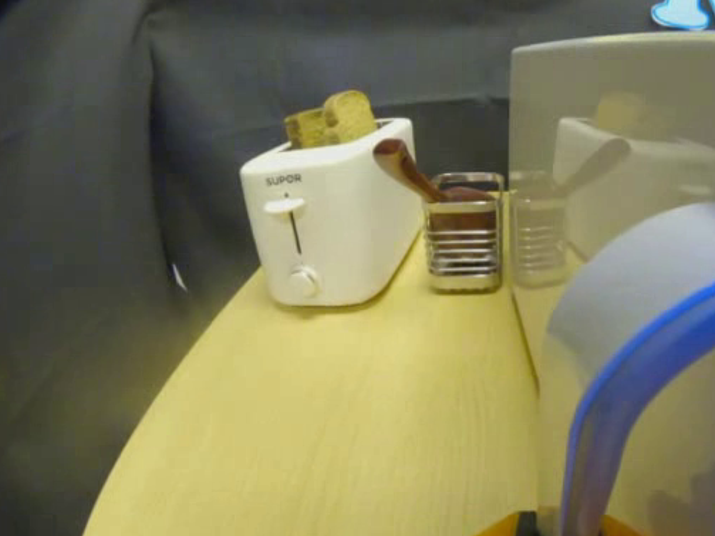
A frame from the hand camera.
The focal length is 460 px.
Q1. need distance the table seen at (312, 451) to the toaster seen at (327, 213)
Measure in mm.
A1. 222 mm.

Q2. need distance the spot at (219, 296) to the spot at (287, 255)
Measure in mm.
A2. 555 mm.

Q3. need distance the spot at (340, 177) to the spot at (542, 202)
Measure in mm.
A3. 204 mm.

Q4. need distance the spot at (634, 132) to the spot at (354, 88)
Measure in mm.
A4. 668 mm.

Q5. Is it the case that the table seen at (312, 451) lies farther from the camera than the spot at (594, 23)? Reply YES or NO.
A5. NO.

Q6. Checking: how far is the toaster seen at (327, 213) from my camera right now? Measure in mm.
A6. 401 mm.

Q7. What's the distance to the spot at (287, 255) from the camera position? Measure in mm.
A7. 433 mm.

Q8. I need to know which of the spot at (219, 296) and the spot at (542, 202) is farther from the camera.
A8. The spot at (219, 296).

